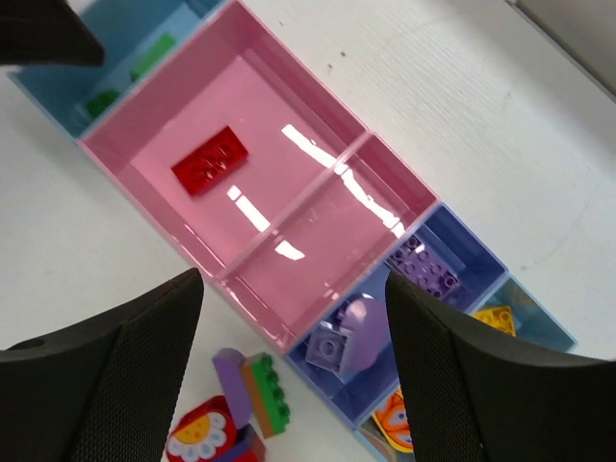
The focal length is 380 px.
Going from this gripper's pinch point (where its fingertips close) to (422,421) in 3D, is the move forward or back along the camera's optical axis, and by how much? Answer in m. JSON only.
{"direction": "back", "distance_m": 0.048}

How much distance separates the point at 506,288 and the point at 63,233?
399 millimetres

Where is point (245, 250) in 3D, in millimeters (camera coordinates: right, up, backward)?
(-47, -11, -283)

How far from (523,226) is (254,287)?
26.0 cm

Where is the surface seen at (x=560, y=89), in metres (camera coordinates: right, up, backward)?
(0.244, 0.143, -0.361)

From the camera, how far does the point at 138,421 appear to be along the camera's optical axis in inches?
3.73

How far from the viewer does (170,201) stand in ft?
1.155

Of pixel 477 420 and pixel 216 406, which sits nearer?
pixel 477 420

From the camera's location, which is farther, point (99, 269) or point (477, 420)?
point (99, 269)

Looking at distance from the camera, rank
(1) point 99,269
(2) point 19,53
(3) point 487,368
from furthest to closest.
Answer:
(1) point 99,269
(2) point 19,53
(3) point 487,368

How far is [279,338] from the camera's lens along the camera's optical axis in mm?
295

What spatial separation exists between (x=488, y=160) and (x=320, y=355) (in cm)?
24.0

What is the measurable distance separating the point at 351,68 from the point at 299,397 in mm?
315

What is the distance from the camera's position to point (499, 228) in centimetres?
35.6

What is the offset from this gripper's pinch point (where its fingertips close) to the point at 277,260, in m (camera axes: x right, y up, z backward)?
(-0.022, -0.005, -0.201)

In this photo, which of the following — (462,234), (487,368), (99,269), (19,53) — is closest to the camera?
(487,368)

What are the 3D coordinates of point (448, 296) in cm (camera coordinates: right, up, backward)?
(12.2, -5.3, -32.9)

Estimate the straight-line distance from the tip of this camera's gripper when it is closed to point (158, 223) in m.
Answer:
0.170

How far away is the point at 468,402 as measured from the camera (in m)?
0.072

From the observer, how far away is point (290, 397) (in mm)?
349

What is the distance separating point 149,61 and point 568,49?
15.97 inches

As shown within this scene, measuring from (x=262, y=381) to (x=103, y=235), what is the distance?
0.661 feet

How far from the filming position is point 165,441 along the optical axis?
0.372 ft

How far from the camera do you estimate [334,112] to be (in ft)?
1.025

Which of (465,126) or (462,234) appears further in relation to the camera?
(465,126)

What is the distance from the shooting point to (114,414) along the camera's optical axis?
8.3cm

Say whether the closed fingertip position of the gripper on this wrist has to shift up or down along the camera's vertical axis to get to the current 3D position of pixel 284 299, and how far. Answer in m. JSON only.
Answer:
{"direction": "down", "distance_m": 0.042}
